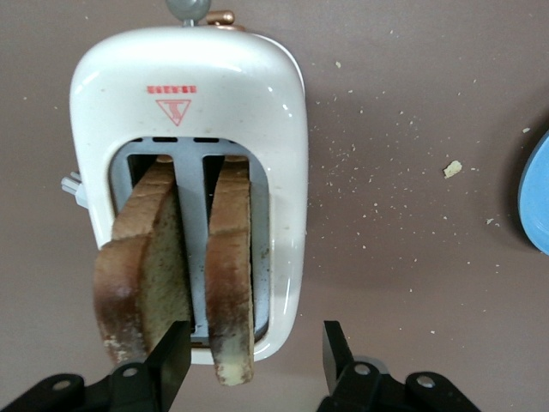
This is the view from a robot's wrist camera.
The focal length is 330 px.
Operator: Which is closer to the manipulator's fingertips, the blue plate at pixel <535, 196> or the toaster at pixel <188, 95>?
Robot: the toaster
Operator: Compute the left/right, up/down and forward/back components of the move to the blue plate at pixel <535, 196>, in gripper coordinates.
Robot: right by 27.7 cm, then up by 6.0 cm, then forward by 18.3 cm
